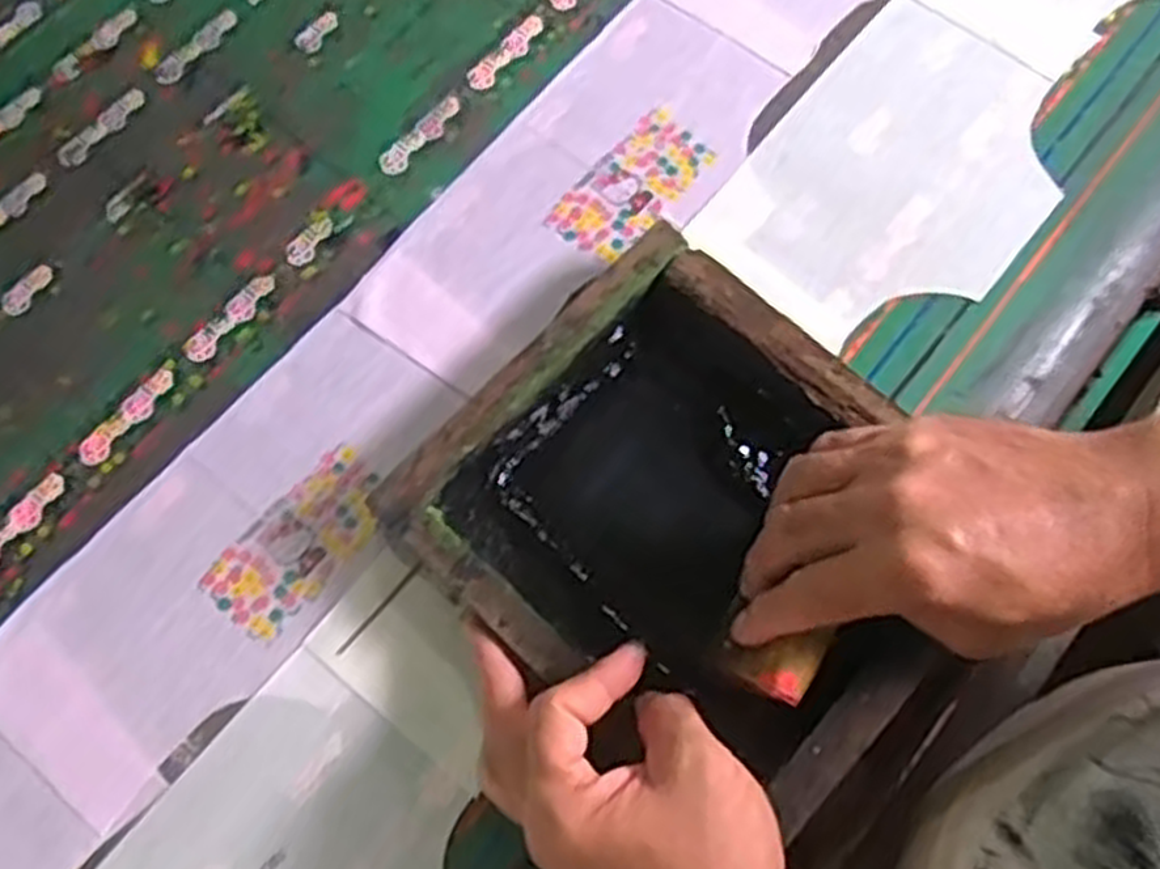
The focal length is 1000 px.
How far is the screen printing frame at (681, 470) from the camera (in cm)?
47.8
